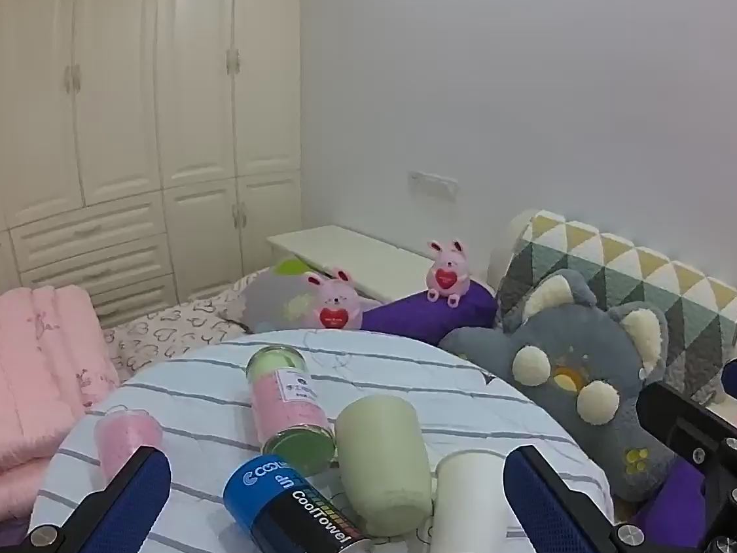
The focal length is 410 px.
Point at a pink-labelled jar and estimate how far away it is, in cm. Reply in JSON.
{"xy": [294, 429], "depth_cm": 33.2}
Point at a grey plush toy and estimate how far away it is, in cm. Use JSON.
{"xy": [580, 361], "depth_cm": 75.2}
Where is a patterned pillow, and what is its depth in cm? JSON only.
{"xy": [606, 269], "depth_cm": 82.8}
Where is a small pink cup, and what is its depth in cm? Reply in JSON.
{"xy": [122, 432], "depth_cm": 31.8}
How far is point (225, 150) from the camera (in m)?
1.843
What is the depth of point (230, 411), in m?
0.432
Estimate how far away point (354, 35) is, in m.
1.459
